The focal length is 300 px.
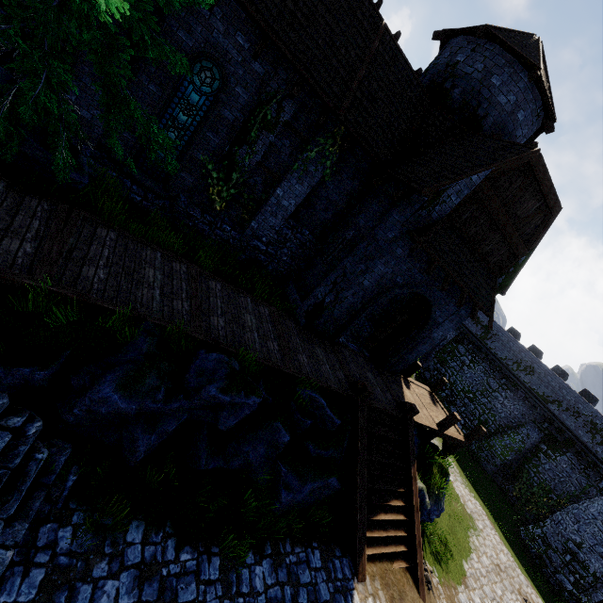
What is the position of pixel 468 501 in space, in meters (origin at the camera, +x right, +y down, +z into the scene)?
(11.04, 13.22, 19.91)

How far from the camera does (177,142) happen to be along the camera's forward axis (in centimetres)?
724

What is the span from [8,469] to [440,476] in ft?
44.1

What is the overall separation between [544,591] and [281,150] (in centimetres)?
2921

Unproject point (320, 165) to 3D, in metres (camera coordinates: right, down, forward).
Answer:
(0.66, -4.67, 10.34)

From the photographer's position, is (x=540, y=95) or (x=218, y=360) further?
(x=540, y=95)

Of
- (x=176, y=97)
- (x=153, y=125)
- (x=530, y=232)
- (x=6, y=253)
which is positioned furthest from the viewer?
(x=530, y=232)

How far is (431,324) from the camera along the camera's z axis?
1244 cm

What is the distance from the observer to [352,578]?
291 inches

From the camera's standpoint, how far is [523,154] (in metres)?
8.99

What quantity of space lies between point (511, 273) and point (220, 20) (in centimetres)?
1294

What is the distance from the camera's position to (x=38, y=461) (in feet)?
15.3

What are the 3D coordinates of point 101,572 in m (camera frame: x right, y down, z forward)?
(-3.01, 4.07, 4.53)

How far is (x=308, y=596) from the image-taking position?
20.8 ft

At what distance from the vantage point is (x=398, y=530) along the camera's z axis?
30.6 feet

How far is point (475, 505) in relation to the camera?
795 inches

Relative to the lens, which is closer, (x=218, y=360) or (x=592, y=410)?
(x=218, y=360)

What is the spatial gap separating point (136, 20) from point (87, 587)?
9690 millimetres

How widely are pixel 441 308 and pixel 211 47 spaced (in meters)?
11.6

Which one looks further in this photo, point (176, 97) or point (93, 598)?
point (176, 97)

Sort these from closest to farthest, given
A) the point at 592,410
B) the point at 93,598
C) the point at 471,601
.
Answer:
the point at 93,598, the point at 471,601, the point at 592,410

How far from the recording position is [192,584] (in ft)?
17.0

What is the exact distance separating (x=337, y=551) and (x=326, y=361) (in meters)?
5.06
